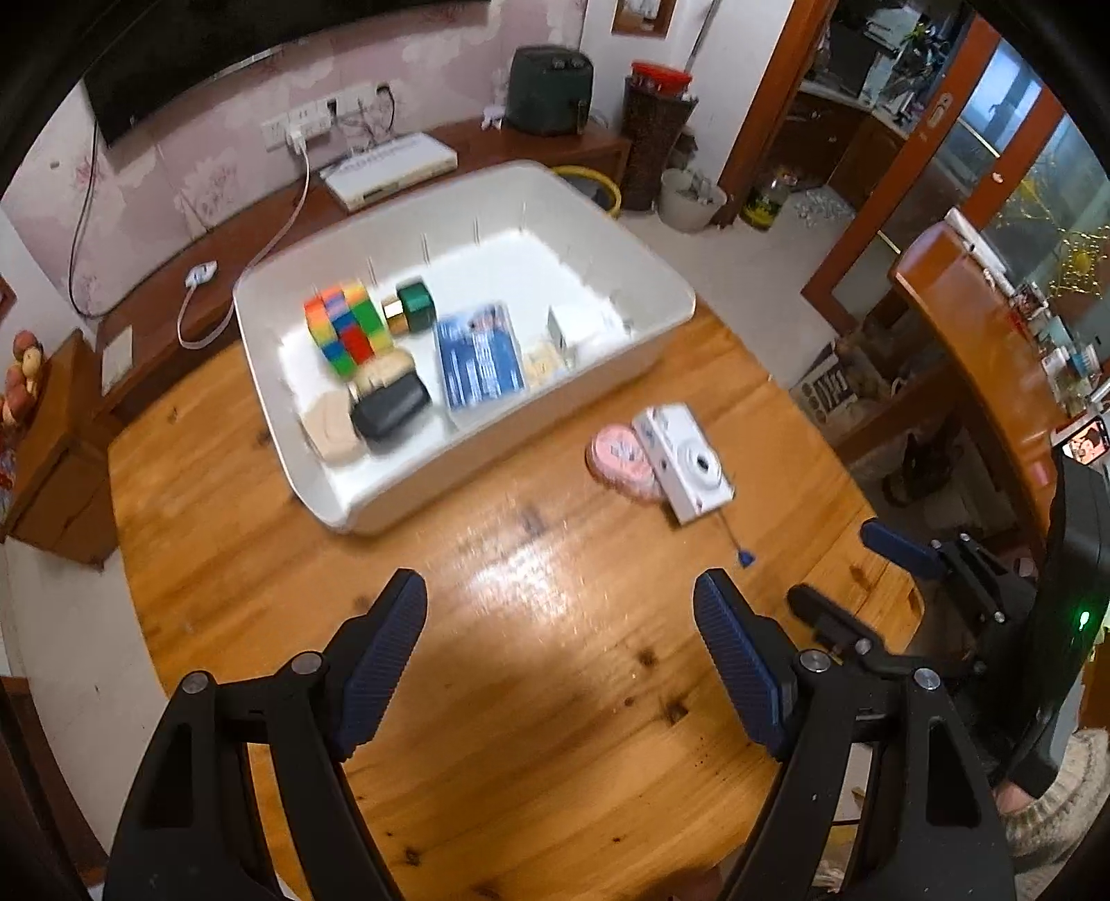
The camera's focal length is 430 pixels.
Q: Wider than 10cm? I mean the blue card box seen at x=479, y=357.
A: No.
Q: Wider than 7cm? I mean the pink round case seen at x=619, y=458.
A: No.
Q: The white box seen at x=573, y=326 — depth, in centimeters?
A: 32.5cm.
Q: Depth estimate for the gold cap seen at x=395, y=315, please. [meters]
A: 0.313m.
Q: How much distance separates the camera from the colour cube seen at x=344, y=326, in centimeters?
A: 27.1cm.
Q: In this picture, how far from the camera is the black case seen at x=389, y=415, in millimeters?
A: 268mm.
